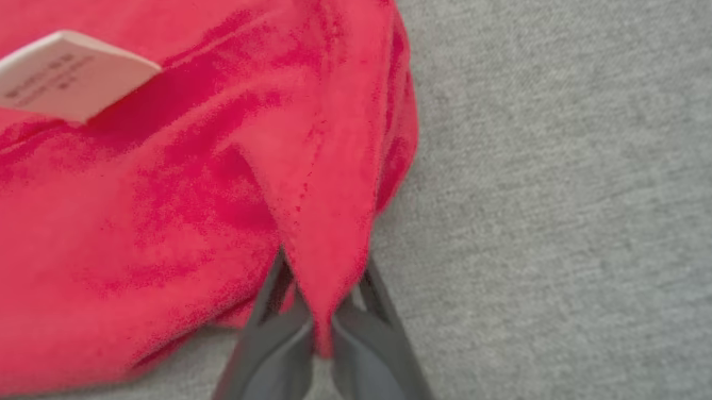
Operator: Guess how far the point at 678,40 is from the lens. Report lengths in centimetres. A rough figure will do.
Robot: Looks like 13 centimetres.
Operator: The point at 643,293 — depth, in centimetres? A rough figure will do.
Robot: Its depth is about 10 centimetres.
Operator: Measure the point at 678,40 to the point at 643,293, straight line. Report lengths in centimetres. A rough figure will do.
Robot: The distance is about 6 centimetres.
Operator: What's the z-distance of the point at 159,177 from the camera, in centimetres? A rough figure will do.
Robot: Roughly 13 centimetres from the viewpoint.
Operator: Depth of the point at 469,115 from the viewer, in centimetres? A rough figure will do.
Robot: 13 centimetres from the camera.
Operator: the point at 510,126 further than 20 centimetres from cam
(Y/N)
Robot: N
